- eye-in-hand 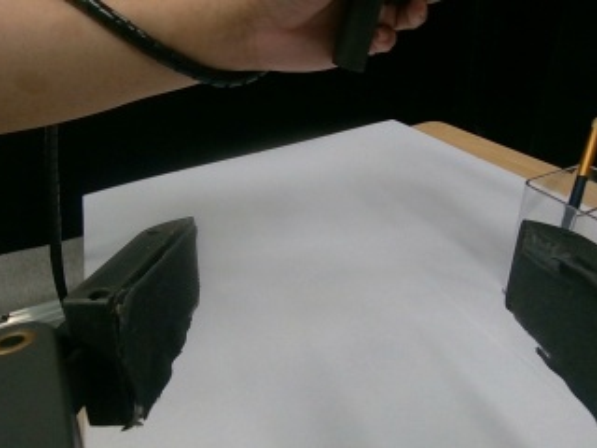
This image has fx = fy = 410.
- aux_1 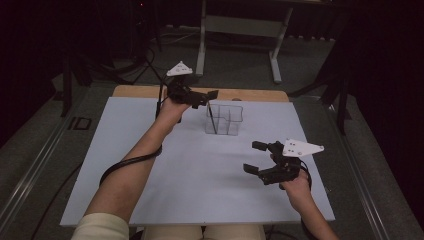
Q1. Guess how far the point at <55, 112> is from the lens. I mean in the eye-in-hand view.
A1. about 28.0cm

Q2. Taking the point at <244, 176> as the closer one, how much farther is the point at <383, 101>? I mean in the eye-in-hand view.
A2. about 75.9cm

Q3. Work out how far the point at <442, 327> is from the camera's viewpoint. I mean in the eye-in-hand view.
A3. about 30.4cm

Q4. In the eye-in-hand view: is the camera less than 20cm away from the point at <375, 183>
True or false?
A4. false

